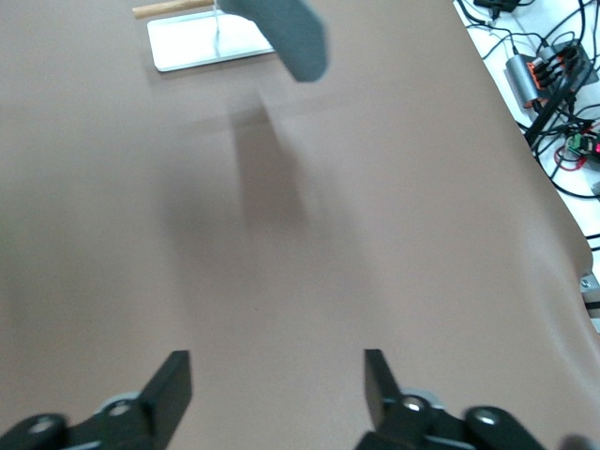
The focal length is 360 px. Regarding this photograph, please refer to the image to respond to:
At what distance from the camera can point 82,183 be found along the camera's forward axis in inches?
20.97

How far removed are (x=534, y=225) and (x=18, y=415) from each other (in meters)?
0.748

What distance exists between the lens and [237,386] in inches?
18.32

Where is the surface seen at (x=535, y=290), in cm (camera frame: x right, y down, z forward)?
(34.2, 9.3, 52.6)

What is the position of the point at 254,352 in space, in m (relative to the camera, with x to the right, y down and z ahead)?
(-0.063, 0.167, 0.479)

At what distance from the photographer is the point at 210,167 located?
0.554 metres

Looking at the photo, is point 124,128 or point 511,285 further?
point 124,128

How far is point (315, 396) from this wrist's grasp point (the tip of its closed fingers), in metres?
0.348

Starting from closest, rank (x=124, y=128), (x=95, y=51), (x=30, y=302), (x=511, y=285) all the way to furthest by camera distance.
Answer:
1. (x=30, y=302)
2. (x=511, y=285)
3. (x=124, y=128)
4. (x=95, y=51)

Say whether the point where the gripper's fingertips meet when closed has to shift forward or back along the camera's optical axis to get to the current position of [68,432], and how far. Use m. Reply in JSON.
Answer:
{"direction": "back", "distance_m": 0.061}

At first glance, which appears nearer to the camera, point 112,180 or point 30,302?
point 30,302

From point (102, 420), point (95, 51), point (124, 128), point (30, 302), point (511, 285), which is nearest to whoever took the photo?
point (102, 420)

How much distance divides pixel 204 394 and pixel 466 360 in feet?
1.149

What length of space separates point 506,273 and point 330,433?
0.338 meters

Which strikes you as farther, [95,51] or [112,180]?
[95,51]

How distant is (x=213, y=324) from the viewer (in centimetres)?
48.3

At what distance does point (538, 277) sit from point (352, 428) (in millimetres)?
347

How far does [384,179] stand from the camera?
0.567m

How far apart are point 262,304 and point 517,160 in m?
0.472

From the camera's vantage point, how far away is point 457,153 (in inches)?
23.25

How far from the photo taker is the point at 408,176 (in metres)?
0.571

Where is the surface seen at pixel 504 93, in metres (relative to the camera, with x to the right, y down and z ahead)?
(0.363, -0.239, 0.645)

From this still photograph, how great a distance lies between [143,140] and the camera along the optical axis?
22.08 inches

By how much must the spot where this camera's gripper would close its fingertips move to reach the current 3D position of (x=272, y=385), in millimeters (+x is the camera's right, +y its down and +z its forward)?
(-28, 148, 307)

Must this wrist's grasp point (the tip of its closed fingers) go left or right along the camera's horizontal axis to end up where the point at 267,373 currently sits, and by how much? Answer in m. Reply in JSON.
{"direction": "left", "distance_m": 0.035}

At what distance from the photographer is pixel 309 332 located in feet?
1.611

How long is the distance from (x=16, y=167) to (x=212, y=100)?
12.08 inches
